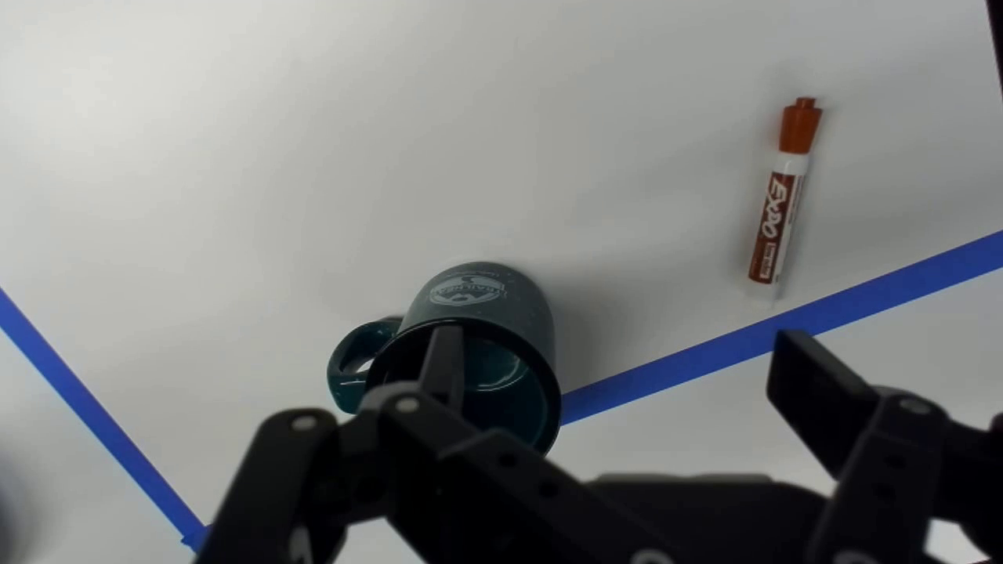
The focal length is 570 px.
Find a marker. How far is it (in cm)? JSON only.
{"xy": [785, 186], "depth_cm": 32.7}
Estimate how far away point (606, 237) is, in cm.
35.5
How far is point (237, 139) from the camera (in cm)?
34.6
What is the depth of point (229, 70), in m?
0.33
